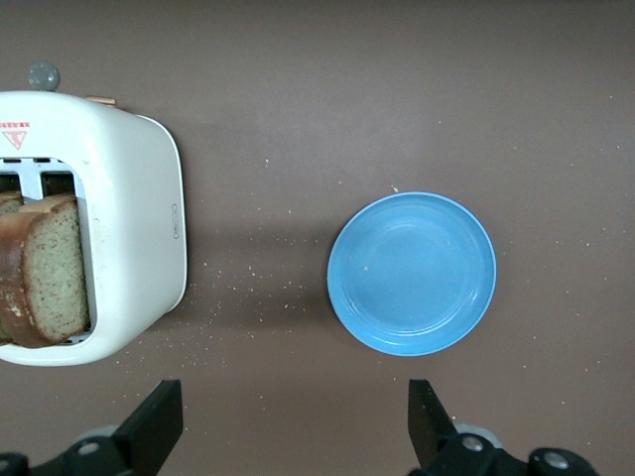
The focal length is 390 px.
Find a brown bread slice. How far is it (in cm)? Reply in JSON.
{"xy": [43, 287], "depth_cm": 26.3}
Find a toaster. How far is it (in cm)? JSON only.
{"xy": [64, 143], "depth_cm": 28.6}
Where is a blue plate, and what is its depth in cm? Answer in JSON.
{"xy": [413, 260], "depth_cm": 46.5}
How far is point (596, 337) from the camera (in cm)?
49.5
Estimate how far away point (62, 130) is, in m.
0.28
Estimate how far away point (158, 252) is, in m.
0.37
